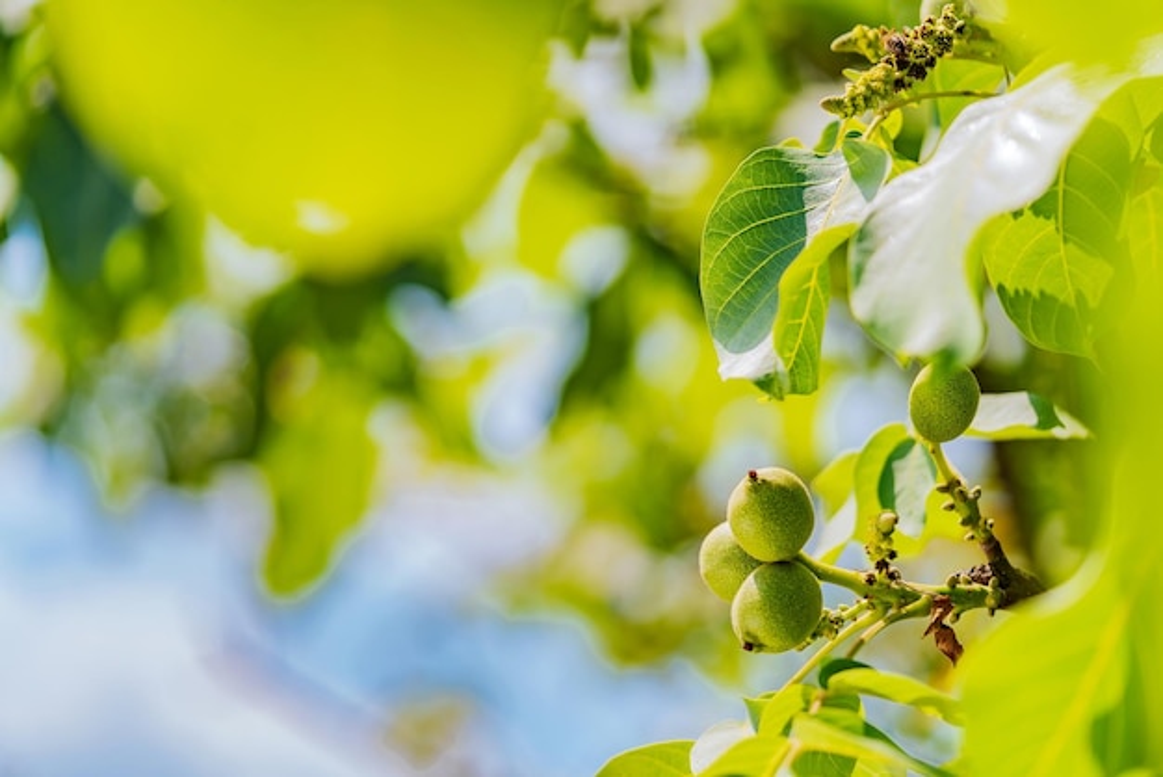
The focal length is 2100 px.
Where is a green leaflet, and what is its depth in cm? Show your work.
Position in the image: (953, 210)
Edge pixels: (872, 337), (1065, 69)
Size in the image = sqrt((1065 - 872)**2 + (337 - 69)**2) = 330 px
Physical size ~ 9.5 cm
Depth = focal length * physical size / size in the image = 2100 * 9.5 / 330 = 60.5 cm
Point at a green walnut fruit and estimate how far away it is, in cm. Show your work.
Position in the image: (771, 513)
Edge pixels: (764, 469), (777, 560)
Size in the image = sqrt((777 - 764)**2 + (560 - 469)**2) = 92 px
Physical size ~ 3.6 cm
Depth = focal length * physical size / size in the image = 2100 * 3.6 / 92 = 82.2 cm
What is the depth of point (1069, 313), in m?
0.754
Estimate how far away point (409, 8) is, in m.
0.375
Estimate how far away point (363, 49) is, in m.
0.377
